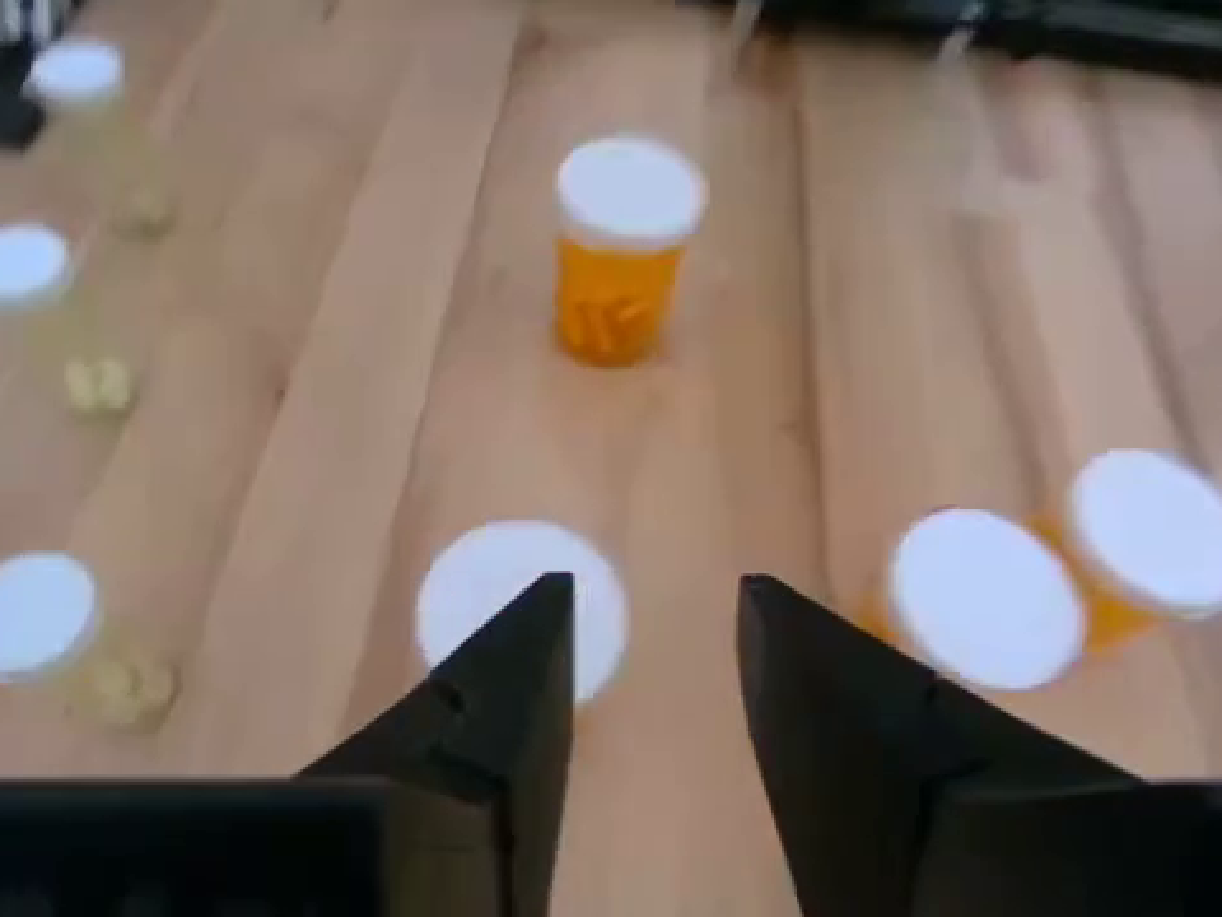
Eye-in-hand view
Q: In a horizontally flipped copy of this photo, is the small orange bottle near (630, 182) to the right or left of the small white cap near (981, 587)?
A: right
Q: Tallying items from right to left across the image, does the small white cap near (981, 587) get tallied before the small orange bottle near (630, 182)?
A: yes
